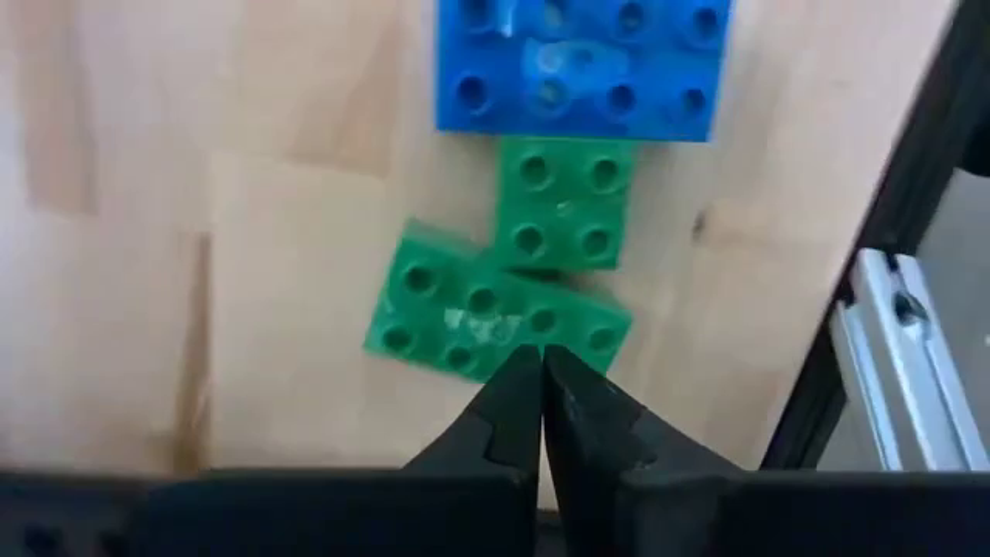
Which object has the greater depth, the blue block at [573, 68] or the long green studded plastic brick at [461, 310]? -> long green studded plastic brick
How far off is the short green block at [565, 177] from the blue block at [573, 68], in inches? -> 1.0
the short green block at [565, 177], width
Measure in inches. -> 1.3
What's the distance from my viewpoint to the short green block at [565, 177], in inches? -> 4.9
